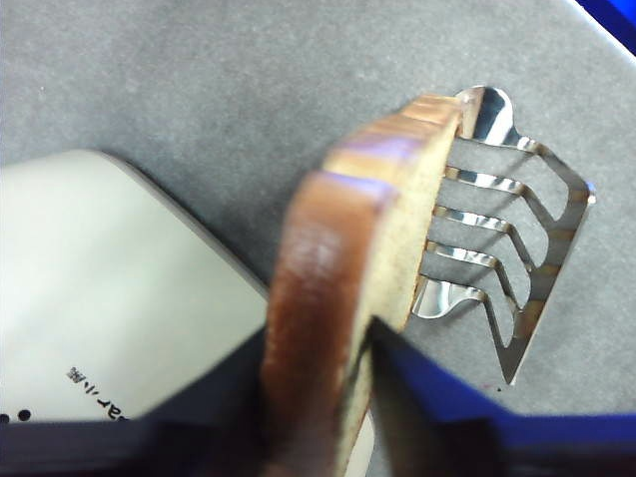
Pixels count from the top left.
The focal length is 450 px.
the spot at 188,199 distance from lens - 26.9 centimetres.
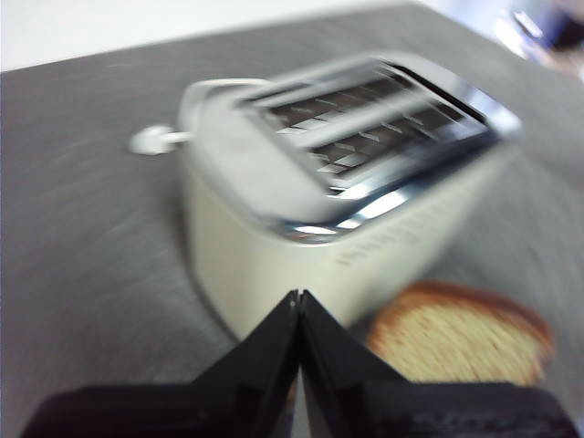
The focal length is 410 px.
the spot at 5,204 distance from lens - 44.8 centimetres.
